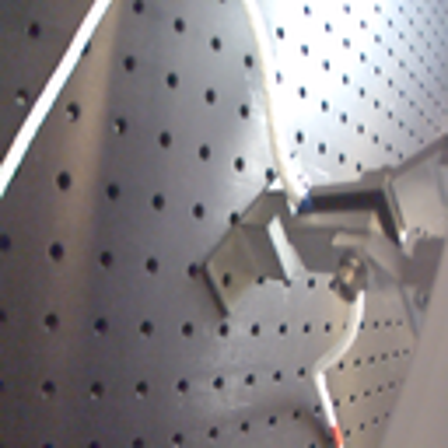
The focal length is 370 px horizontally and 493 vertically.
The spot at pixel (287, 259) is 3cm above the table.
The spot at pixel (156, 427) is 0cm above the table.
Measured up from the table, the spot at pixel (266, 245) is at 2cm.
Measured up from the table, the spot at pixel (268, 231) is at 3cm.
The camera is 17cm above the table.
